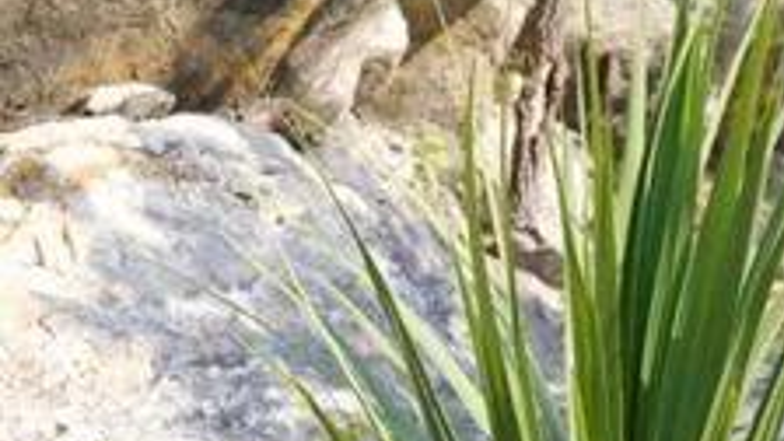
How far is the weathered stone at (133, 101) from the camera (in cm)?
933.6
